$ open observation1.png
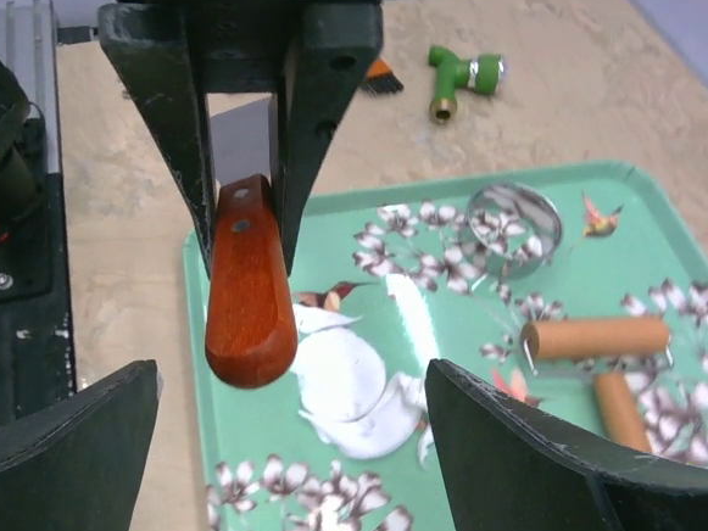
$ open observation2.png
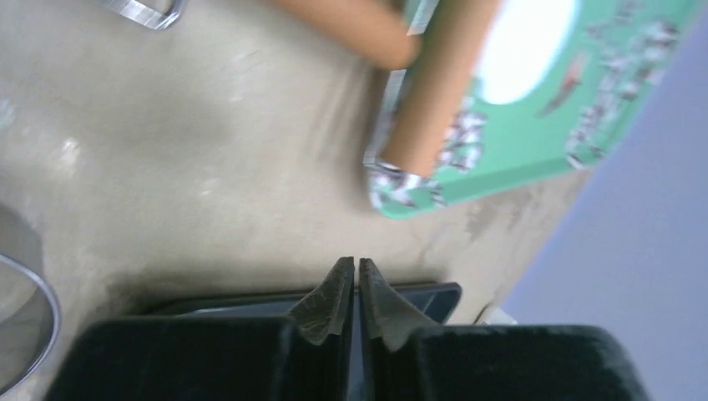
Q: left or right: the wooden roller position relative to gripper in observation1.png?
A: right
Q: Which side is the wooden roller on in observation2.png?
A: right
